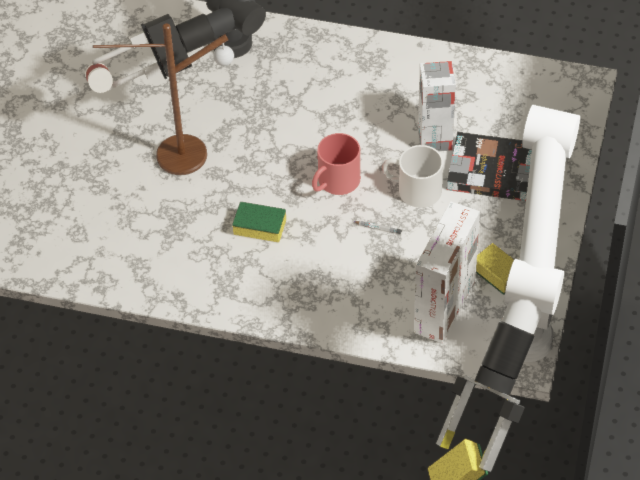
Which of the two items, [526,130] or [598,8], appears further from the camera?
[598,8]

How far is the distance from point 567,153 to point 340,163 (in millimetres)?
849

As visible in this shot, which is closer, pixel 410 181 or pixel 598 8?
pixel 410 181

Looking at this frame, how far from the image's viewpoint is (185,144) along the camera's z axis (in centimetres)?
400.9

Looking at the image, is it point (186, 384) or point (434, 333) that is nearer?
point (434, 333)

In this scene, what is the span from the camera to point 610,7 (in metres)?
5.375

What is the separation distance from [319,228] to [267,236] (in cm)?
10.8

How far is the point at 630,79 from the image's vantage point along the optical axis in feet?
17.103

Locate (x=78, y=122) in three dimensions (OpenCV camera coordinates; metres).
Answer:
(-0.501, -0.244, 4.070)

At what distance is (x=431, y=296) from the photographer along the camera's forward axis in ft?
11.846

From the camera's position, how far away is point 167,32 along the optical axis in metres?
3.707

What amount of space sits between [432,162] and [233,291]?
19.01 inches

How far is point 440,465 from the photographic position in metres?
3.149

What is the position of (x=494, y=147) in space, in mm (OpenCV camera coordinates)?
(353, -187, 3969)

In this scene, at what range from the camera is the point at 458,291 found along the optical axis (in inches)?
145.23

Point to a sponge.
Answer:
[459,463]

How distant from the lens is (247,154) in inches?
157.76

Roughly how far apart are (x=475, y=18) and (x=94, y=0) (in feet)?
4.650
